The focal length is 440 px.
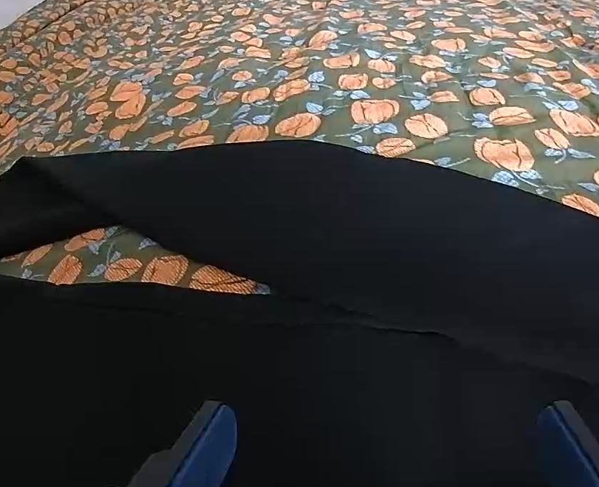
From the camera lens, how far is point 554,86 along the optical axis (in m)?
0.39

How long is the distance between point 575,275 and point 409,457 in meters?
0.13

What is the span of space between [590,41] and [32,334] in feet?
2.42

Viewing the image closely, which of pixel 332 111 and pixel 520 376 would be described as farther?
pixel 332 111

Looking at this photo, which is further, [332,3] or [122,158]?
[332,3]

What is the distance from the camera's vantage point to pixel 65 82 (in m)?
0.86

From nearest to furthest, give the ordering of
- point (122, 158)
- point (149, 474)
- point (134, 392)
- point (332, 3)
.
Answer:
point (149, 474) < point (134, 392) < point (122, 158) < point (332, 3)

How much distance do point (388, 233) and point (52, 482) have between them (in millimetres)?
231

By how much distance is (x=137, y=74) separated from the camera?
723 mm

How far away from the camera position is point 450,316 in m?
0.19

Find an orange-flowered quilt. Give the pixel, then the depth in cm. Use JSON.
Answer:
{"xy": [449, 80], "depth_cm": 43.1}

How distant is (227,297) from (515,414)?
0.526 ft

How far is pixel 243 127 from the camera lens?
17.54 inches

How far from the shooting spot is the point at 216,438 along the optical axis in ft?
0.33

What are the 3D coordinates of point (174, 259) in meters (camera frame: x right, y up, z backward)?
(-0.087, -0.010, -0.299)

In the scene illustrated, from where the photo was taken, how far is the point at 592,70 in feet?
1.38

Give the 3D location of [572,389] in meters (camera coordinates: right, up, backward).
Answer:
(0.111, -0.059, -0.149)

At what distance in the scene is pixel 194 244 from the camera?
0.953 ft
